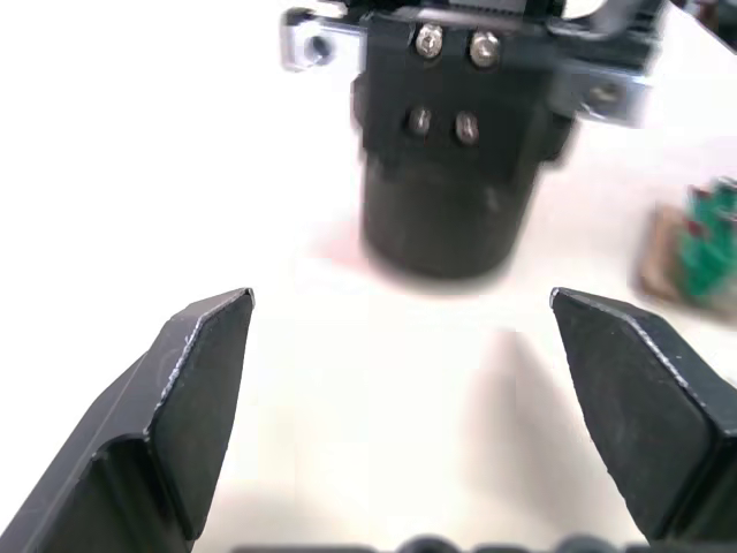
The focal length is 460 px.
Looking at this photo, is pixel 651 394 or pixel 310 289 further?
pixel 310 289

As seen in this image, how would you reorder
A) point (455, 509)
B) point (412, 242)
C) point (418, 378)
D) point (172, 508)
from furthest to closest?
point (412, 242), point (418, 378), point (455, 509), point (172, 508)

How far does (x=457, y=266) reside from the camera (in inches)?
5.26

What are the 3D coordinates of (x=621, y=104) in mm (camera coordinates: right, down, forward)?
(50, -34, 90)

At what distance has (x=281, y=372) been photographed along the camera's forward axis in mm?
101

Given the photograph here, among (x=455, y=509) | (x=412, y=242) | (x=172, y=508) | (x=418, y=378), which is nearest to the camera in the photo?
(x=172, y=508)

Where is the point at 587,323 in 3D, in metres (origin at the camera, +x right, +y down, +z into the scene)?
(0.042, 0.009, 0.086)

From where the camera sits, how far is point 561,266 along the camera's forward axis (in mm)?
139

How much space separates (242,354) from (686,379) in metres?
0.08

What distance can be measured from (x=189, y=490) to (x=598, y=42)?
10.6cm

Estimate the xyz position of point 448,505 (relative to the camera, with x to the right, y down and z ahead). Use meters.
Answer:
(0.015, 0.044, 0.085)

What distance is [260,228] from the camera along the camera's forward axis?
0.479 feet

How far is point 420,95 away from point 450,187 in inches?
1.01

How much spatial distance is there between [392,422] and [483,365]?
0.090 feet

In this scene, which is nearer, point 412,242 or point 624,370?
point 624,370

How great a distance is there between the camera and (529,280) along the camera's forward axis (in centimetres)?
13.4

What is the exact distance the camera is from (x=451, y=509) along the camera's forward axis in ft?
0.28

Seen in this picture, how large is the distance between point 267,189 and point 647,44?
0.12 metres

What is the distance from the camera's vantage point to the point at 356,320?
0.12 meters

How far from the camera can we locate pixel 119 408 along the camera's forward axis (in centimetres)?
6.1

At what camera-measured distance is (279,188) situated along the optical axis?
0.16 m

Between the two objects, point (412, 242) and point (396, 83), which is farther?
point (412, 242)
